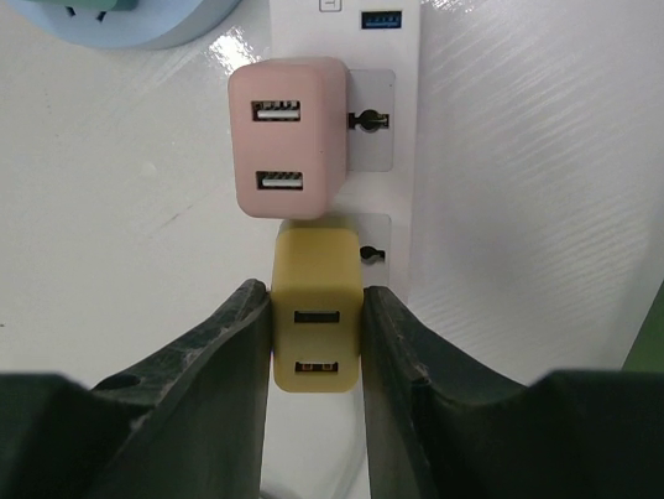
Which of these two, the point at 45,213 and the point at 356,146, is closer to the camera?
the point at 356,146

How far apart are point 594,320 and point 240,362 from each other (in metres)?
0.17

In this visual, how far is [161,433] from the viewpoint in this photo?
0.05 metres

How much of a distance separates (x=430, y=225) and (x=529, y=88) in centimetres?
6.4

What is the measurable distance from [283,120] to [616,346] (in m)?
0.18

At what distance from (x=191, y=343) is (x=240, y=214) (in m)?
0.13

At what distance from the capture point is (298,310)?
0.13m

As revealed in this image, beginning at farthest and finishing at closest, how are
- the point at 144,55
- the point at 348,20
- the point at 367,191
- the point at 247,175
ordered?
the point at 144,55
the point at 367,191
the point at 348,20
the point at 247,175

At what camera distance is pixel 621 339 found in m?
0.21

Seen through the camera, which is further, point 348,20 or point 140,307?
point 140,307

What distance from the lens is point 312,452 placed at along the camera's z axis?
268 millimetres

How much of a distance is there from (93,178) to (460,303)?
0.18 m

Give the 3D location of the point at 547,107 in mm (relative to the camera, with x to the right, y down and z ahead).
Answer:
(79, -52, 176)

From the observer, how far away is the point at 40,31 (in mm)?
197

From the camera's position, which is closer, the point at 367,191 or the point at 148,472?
the point at 148,472

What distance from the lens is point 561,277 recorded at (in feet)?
0.66

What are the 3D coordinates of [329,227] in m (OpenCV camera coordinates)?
(-0.001, -0.007, 0.154)

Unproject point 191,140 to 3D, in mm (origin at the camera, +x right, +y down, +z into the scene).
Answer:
(-60, -47, 205)

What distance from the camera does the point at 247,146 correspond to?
0.12 m

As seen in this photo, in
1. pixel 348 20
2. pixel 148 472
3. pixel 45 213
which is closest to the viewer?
pixel 148 472

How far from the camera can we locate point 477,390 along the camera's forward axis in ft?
0.22

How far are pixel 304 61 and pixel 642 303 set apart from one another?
6.67 inches

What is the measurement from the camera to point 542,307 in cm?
20.9
